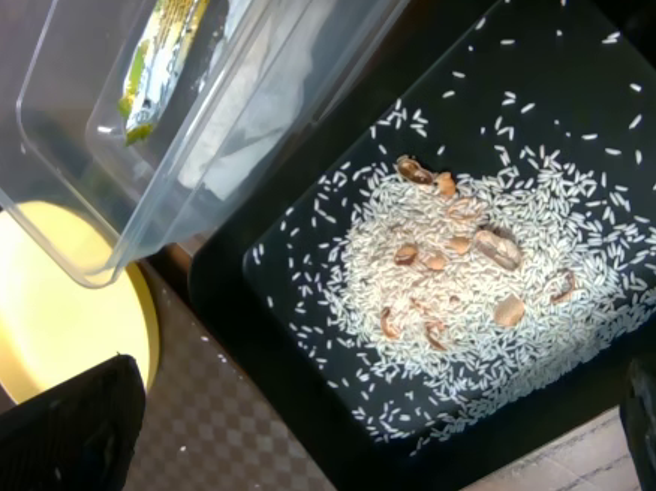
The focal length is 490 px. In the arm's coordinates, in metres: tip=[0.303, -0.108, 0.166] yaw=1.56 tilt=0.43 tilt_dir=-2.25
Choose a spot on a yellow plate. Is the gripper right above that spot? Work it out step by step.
Yellow plate: at (56, 327)
Going straight down, the gripper lands at: (490, 239)
Gap right in the image ≈ -0.330 m
Gap up in the image ≈ -0.096 m
Image right, in the arm's axes = (cos(yaw), sin(yaw)) = (cos(1.56), sin(1.56)) = (0.011, 1.000)
Image up, in the arm's axes = (-sin(yaw), cos(yaw)) = (-1.000, 0.011)
Move = gap right × image right + gap up × image up = -0.330 × (0.011, 1.000) + (-0.096) × (-1.000, 0.011) = (0.092, -0.331) m
New position = tip + move = (0.303, -0.108) + (0.092, -0.331) = (0.395, -0.439) m
Length of the move = √(0.092² + (-0.331)²) = 0.344 m
Lined up (within 0.02 m)? 0.344 ≥ 0.02, so no
